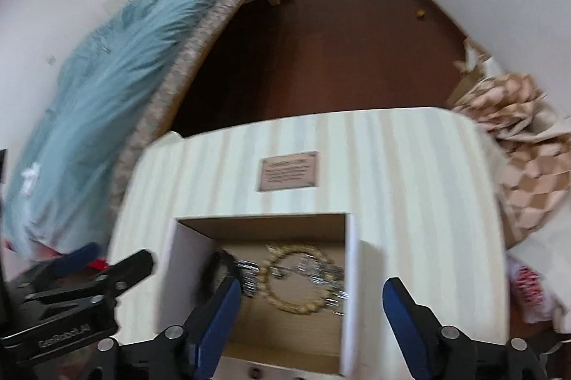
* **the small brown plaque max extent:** 7cm
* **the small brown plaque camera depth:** 30cm
